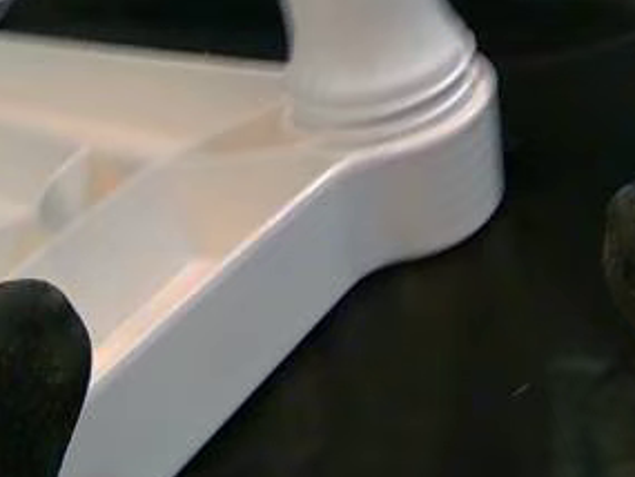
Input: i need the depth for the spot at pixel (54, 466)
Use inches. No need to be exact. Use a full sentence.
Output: From the lens, the spot at pixel (54, 466) is about 4 inches away.
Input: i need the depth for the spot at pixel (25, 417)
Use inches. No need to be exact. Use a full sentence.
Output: From the lens, the spot at pixel (25, 417) is about 3 inches away.
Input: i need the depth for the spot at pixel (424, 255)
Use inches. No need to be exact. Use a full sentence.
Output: From the lens, the spot at pixel (424, 255) is about 10 inches away.
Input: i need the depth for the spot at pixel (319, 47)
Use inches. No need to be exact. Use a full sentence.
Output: From the lens, the spot at pixel (319, 47) is about 9 inches away.
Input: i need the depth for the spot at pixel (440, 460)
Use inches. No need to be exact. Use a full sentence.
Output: From the lens, the spot at pixel (440, 460) is about 8 inches away.
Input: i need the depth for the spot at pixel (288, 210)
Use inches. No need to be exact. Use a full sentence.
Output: From the lens, the spot at pixel (288, 210) is about 9 inches away.
